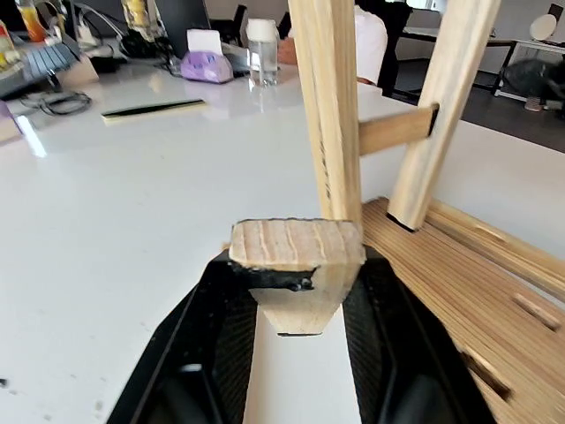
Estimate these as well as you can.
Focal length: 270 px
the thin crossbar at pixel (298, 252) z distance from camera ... 6.7 centimeters.
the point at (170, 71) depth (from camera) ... 89.2 centimeters.
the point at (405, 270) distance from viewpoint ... 24.6 centimeters.
